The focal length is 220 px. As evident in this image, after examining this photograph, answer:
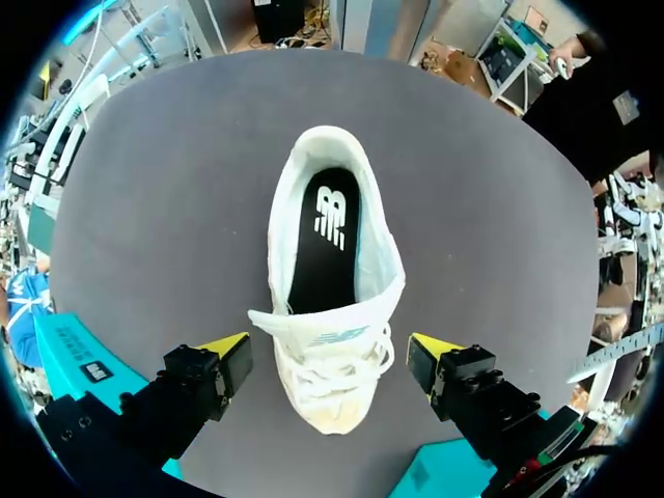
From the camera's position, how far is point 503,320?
23.6cm

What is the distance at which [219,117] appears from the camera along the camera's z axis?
263 mm

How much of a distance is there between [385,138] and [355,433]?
0.396 meters

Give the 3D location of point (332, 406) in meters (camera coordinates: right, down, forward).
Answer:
(0.002, 0.134, 0.161)

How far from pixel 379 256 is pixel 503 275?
230mm

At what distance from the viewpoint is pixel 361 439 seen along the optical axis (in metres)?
0.216

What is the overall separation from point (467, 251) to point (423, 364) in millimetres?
220

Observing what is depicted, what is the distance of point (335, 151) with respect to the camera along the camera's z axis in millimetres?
151

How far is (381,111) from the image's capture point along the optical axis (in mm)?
266

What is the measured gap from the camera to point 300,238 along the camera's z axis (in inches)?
8.14

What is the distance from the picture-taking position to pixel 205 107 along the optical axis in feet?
0.872

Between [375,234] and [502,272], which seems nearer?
[375,234]

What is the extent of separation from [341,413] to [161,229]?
1.046 feet

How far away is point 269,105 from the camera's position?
0.265 m

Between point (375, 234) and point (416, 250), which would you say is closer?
point (375, 234)

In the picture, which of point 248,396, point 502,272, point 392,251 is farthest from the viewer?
point 502,272

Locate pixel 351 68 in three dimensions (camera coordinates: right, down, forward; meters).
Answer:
(0.036, -0.318, 0.276)

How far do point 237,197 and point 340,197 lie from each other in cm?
13.5

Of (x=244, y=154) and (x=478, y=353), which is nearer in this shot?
(x=478, y=353)

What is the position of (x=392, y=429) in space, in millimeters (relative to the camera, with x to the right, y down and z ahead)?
(84, 236, 218)

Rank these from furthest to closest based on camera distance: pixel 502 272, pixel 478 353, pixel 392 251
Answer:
pixel 502 272 > pixel 392 251 > pixel 478 353

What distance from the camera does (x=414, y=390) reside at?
22.6 cm

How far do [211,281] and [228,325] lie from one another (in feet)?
0.186
